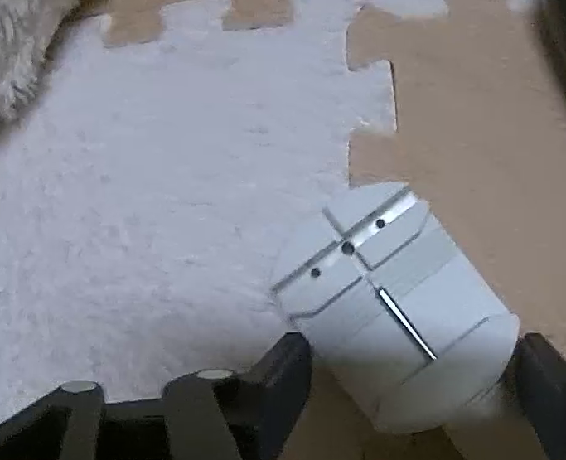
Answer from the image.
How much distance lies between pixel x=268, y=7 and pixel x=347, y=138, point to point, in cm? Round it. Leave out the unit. 6
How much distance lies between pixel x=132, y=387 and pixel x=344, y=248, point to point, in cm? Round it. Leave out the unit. 8
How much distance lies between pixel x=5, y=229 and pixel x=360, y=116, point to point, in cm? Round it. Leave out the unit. 13
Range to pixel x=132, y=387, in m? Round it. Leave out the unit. 0.18
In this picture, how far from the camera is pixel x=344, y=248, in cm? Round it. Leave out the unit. 16
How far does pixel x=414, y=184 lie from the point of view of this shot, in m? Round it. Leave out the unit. 0.18
